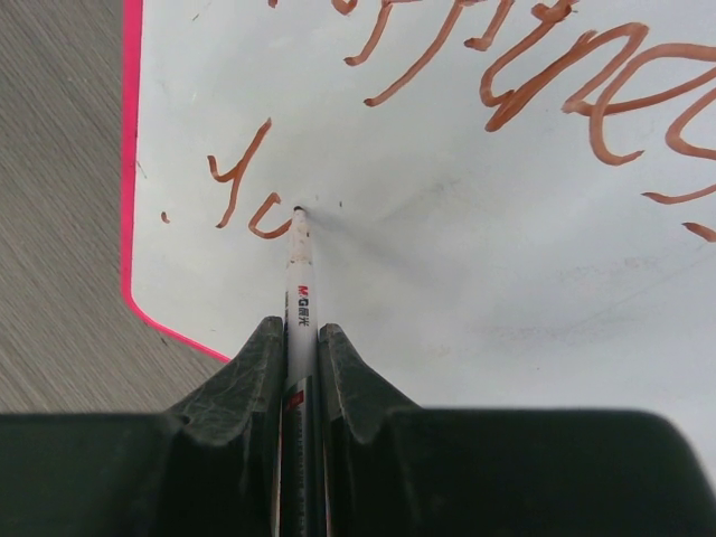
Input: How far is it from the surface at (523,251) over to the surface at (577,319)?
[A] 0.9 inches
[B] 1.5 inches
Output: [B]
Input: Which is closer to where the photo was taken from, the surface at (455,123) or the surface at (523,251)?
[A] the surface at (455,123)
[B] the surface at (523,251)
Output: [A]
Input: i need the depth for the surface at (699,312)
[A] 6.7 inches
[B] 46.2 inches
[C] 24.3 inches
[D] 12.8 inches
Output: [A]
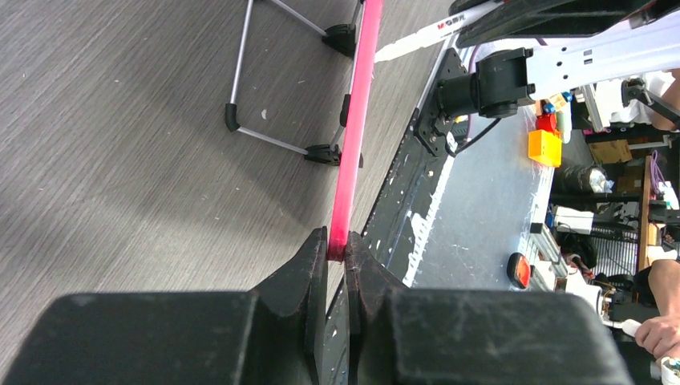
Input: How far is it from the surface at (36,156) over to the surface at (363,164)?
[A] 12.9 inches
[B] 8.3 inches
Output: [A]
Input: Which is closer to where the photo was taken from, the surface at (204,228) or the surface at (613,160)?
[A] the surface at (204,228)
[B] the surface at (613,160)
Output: [A]
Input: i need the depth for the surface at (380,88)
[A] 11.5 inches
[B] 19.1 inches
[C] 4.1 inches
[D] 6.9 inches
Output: [B]
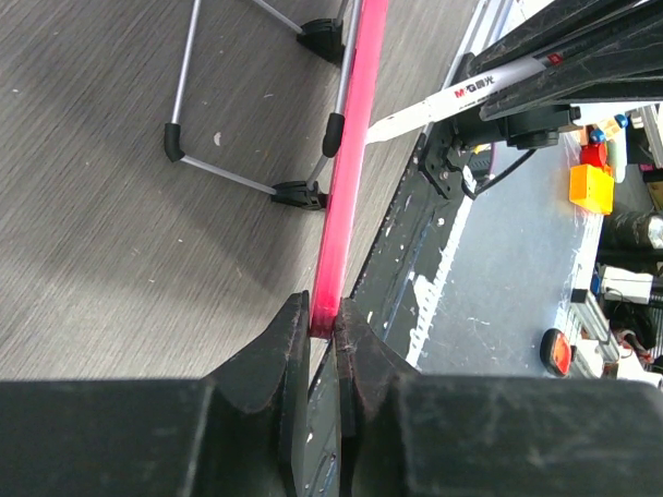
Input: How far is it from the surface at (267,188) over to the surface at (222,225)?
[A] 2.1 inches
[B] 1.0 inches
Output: [A]
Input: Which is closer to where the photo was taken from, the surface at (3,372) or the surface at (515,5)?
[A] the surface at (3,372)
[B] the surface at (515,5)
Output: [A]
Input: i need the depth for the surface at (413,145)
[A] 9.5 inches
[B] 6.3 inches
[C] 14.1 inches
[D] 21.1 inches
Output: [D]
